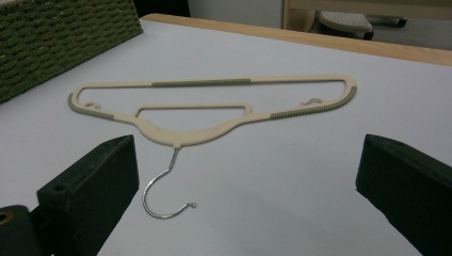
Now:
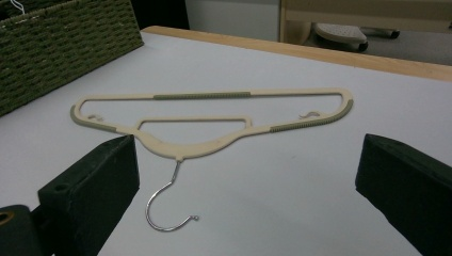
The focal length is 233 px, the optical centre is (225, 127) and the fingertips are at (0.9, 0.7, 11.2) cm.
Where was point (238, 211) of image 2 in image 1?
[235, 199]
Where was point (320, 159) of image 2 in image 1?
[321, 147]
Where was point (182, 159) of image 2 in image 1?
[180, 146]
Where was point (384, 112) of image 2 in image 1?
[388, 99]
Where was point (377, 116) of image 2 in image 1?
[381, 103]
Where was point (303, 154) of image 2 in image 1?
[303, 141]
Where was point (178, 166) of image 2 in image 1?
[175, 153]
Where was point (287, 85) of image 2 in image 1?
[288, 72]
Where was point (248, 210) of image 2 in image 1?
[246, 199]
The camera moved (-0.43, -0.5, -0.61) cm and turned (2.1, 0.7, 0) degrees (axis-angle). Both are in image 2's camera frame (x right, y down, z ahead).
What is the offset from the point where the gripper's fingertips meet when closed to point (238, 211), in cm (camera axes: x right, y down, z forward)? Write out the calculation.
Match in image 1: (235, 199)
Lens distortion: small
With the camera's turn undone = (235, 199) rotated by (-2.1, -0.7, 0) degrees = (232, 208)
Parallax in x = 232 − 238 = -6 px, too small to triangulate
Depth ≈ 20.7 cm
Right of the camera = (x − centre x) × depth ÷ focal length = (238 − 225) × 20.7 ÷ 233 = 1.2 cm
Down from the camera = (y − centre y) × depth ÷ focal length = (211 − 127) × 20.7 ÷ 233 = 7.5 cm
Offset = (right, down, depth) − fingertips = (1.2, 7.5, 20.7) − (0.9, 0.7, 11.2) = (0.3, 6.8, 9.5) cm
If I closed now, would that point be between the fingertips? no
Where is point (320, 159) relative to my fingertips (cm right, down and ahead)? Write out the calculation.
Match in image 1: (321, 147)
Lens distortion: small
With the camera's turn undone = (321, 147) rotated by (-2.1, -0.7, 0) degrees = (318, 156)
Parallax in y = 156 − 159 = -3 px, too small to triangulate
Depth ≈ 23.9 cm
Right of the camera = (x − centre x) × depth ÷ focal length = (320 − 225) × 23.9 ÷ 233 = 9.7 cm
Down from the camera = (y − centre y) × depth ÷ focal length = (159 − 127) × 23.9 ÷ 233 = 3.3 cm
Offset = (right, down, depth) − fingertips = (9.7, 3.3, 23.9) − (0.9, 0.7, 11.2) = (8.8, 2.6, 12.7) cm
If I closed now, would that point be between the fingertips? no
